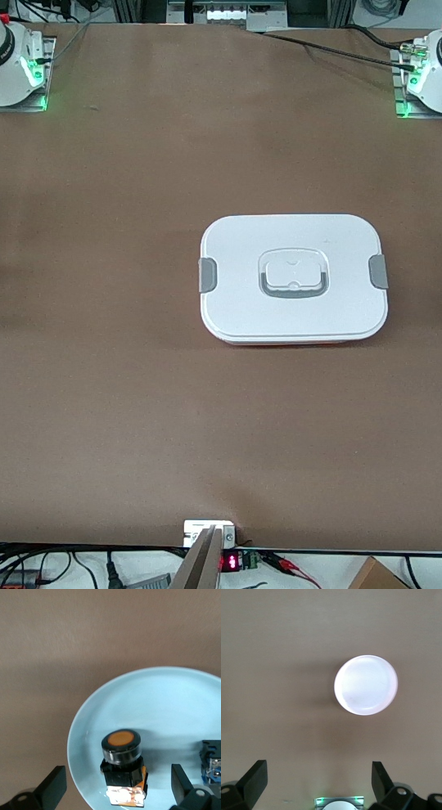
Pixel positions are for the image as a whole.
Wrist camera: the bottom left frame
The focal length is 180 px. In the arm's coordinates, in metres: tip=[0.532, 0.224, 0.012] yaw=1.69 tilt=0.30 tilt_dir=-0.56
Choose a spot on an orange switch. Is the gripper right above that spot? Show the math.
Orange switch: pixel (122, 770)
Spot straight below the gripper: (120, 769)
Offset right in the picture ≈ 0.005 m
Offset up in the picture ≈ 0.004 m
Picture right, in the arm's axes = (cos(yaw), sin(yaw)) = (cos(1.69), sin(1.69)) = (-0.119, 0.993)
Picture up, in the arm's axes = (-sin(yaw), cos(yaw)) = (-0.993, -0.119)
Move = offset right * picture right + offset up * picture up = 0.005 * (-0.119, 0.993) + 0.004 * (-0.993, -0.119) = (-0.005, 0.004) m
Target = tip + move = (0.532, 0.224) + (-0.005, 0.004) = (0.527, 0.228) m
Distance to move = sqrt((-0.005)^2 + 0.004^2) = 0.006 m
Lined up (within 0.02 m)? 0.006 < 0.02, so yes
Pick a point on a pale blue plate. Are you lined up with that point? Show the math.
Pale blue plate: pixel (166, 695)
Spot straight below the gripper: (120, 769)
Offset right in the picture ≈ 0.040 m
Offset up in the picture ≈ 0.066 m
Picture right, in the arm's axes = (cos(yaw), sin(yaw)) = (cos(1.69), sin(1.69)) = (-0.119, 0.993)
Picture up, in the arm's axes = (-sin(yaw), cos(yaw)) = (-0.993, -0.119)
Move = offset right * picture right + offset up * picture up = 0.040 * (-0.119, 0.993) + 0.066 * (-0.993, -0.119) = (-0.070, 0.032) m
Target = tip + move = (0.532, 0.224) + (-0.070, 0.032) = (0.462, 0.256) m
Distance to move = sqrt((-0.070)^2 + 0.032^2) = 0.077 m
Lined up (within 0.02 m)? 0.077 >= 0.02, so no
